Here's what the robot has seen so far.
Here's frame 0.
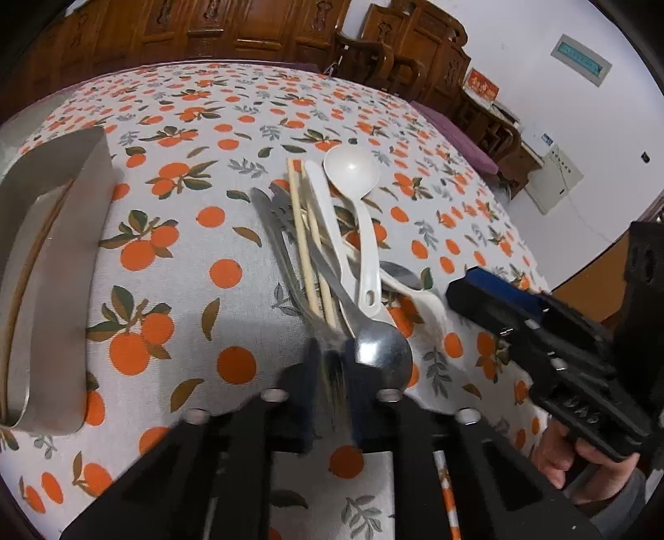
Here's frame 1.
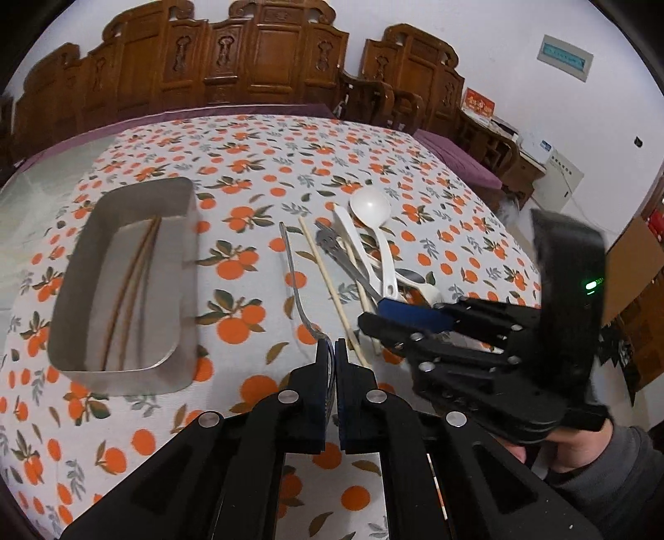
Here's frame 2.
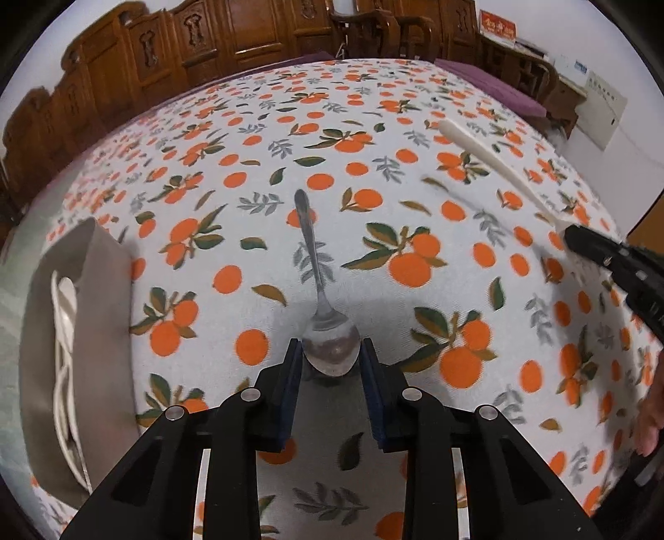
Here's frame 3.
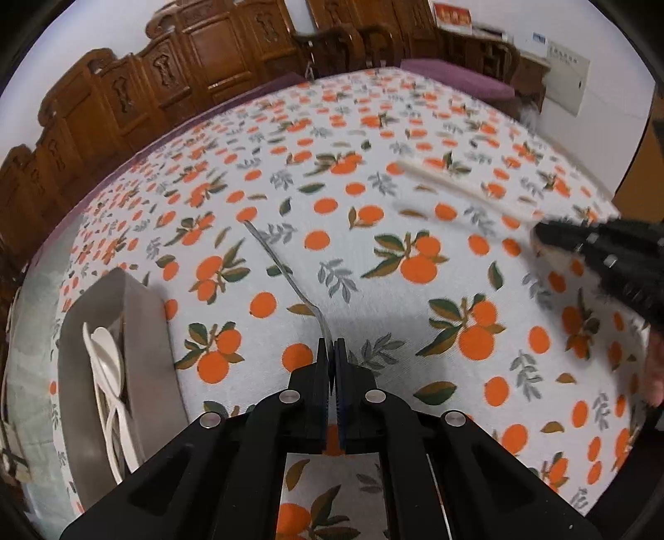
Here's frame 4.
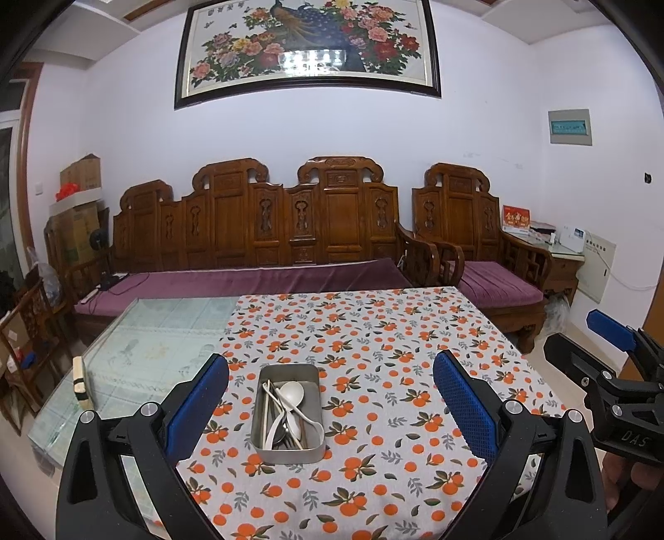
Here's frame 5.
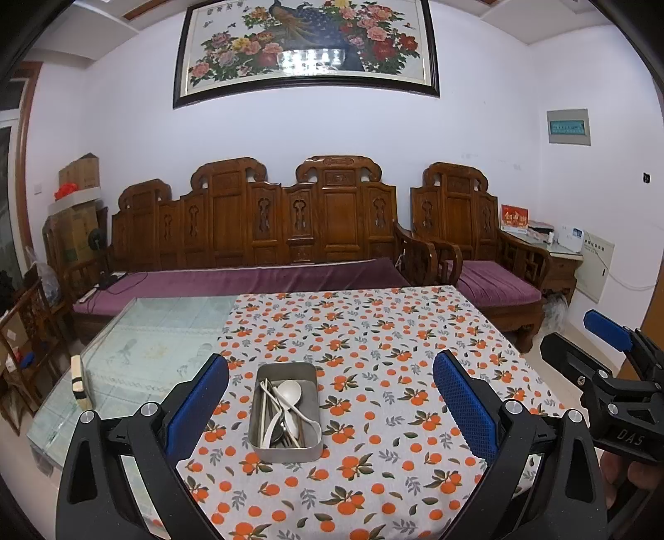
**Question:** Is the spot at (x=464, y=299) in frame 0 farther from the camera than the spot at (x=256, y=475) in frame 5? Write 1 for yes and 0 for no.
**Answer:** 0

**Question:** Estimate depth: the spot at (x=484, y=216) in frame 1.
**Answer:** 0.449 m

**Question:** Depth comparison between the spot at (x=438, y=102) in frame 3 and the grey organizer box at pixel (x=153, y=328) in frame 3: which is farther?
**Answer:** the spot at (x=438, y=102) in frame 3

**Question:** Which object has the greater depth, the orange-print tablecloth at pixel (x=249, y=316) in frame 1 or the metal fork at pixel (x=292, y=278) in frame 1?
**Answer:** the metal fork

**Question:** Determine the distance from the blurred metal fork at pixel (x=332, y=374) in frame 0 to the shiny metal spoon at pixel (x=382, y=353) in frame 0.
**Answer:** 0.032 m

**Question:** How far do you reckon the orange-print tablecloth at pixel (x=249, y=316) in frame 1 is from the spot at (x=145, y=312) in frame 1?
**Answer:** 0.098 m

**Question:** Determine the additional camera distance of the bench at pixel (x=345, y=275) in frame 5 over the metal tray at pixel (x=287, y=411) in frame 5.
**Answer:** 0.928 m

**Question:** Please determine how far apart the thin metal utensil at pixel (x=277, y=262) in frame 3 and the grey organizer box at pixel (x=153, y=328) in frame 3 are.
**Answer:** 0.115 m

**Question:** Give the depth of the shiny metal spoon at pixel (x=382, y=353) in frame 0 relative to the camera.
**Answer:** 0.142 m

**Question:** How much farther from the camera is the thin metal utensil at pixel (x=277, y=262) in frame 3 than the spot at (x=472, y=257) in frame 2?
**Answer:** 0.042 m

